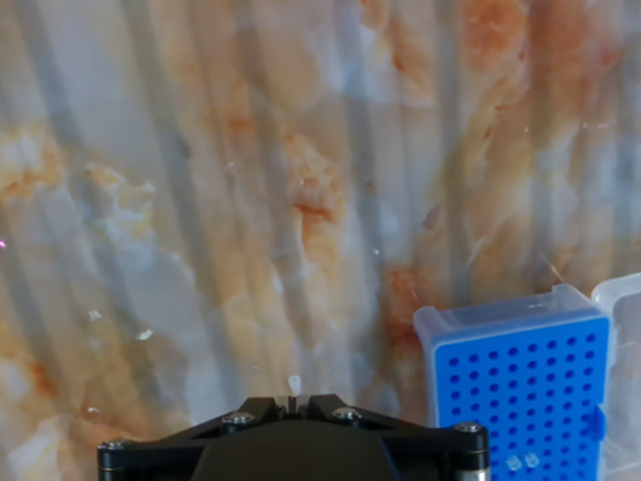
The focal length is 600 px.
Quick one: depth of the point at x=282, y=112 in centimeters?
25.4 cm
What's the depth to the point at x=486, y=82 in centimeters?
26.2 cm
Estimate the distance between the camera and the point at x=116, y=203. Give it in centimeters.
25.8 cm
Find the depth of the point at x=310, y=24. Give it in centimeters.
24.3 cm
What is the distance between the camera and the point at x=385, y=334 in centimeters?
30.2 cm
